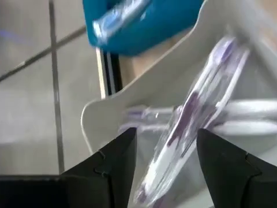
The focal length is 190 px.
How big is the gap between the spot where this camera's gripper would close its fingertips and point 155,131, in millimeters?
120

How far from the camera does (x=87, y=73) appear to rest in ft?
5.10

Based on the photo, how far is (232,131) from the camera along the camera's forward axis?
183 millimetres

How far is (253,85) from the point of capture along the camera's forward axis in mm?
191

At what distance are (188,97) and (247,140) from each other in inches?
3.00

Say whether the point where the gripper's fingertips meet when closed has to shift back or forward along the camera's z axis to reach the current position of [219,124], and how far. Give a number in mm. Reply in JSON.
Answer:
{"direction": "forward", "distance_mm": 78}

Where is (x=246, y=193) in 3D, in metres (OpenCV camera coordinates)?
(0.035, 0.029, 0.057)

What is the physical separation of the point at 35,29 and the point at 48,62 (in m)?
0.52

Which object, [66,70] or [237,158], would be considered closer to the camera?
[237,158]

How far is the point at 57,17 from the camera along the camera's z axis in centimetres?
190.6

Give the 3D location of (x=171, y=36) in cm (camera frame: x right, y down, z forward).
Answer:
(4.5, -9.3, 25.3)

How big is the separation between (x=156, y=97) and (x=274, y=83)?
0.13 meters

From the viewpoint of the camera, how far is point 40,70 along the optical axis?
1.95 metres

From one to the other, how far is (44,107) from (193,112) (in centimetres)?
188.7

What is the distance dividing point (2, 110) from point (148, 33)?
2.57 metres

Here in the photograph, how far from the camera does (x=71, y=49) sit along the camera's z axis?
171.0 centimetres

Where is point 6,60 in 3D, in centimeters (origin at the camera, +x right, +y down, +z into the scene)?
(-158.5, -53.3, 238.1)

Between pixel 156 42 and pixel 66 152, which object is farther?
pixel 66 152

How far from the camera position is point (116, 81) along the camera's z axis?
0.935 feet

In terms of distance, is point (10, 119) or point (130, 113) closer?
point (130, 113)

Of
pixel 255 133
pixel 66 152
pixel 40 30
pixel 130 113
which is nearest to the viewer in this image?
pixel 255 133

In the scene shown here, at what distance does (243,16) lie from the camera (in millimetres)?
149

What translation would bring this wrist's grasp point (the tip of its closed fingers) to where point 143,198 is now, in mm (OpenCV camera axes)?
(-15, 70, 69)

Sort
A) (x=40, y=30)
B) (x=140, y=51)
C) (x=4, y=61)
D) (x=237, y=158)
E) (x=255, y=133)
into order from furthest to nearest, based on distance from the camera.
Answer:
(x=4, y=61) > (x=40, y=30) > (x=140, y=51) > (x=255, y=133) > (x=237, y=158)

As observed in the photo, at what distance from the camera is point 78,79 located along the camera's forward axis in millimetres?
1603

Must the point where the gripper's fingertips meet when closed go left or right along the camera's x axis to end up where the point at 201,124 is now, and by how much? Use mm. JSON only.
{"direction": "right", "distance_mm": 42}
